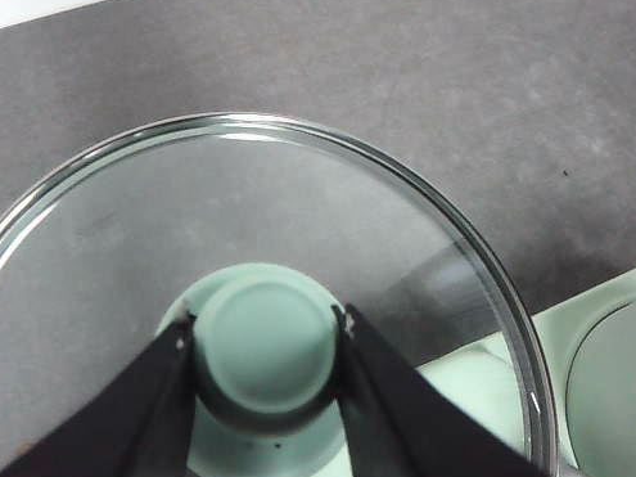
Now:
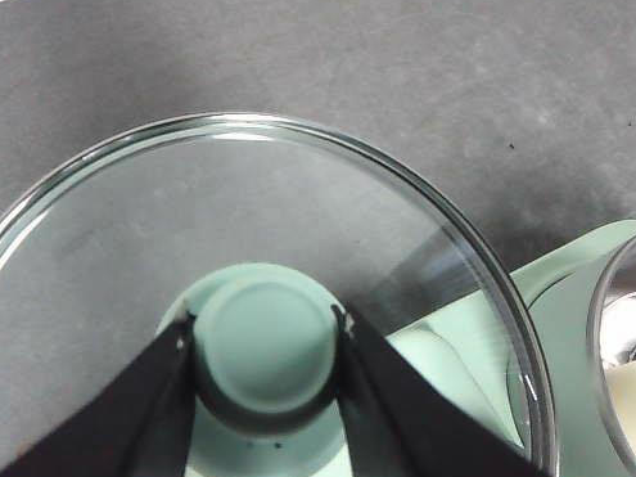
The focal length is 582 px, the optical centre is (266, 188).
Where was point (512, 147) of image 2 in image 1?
[565, 174]
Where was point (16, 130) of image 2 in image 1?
[79, 135]
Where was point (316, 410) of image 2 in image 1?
on the gripper
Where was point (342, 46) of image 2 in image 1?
[397, 67]
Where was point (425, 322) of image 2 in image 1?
[482, 343]
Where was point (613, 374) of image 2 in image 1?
out of view
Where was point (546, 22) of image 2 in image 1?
[601, 52]
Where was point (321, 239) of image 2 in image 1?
[376, 257]
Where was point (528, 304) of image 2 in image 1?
[584, 332]
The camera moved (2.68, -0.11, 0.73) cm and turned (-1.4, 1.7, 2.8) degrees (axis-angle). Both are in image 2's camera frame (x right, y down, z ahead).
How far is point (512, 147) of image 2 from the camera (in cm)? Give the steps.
Same point in image 1: (565, 174)
Lens distortion: small
Corrected for the turn = (565, 174) rotated by (1.4, -1.7, -2.8) degrees = (542, 146)
Disparity in x = 542 - 512 = 30 px
Pixels from centre = 542 - 266 = 276 px
Depth = (focal length * move right - pixels from centre * move ahead) / disparity = (582 * 2.68 - 276 * 0.73) / 30 = (1559.76 - 201.48) / 30 = 1358.28 / 30 = 45.3 cm
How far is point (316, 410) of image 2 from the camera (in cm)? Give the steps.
Same point in image 1: it moves with the camera, so can't triangulate
Depth by eye: about 10.4 cm
